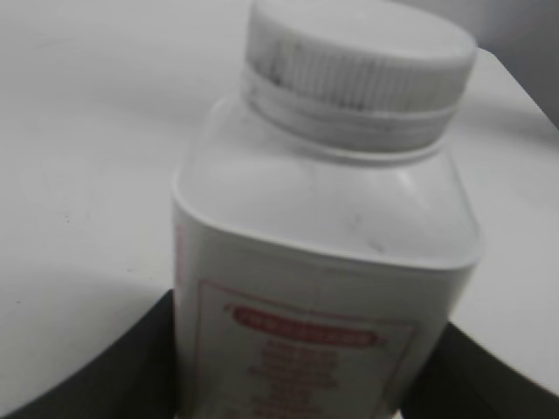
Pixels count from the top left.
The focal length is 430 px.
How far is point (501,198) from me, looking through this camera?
About 10.8 in
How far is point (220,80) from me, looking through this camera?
About 13.1 in
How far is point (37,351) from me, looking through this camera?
About 5.5 in
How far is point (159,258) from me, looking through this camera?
About 7.1 in
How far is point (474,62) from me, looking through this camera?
About 18.3 in
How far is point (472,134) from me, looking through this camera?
About 13.5 in
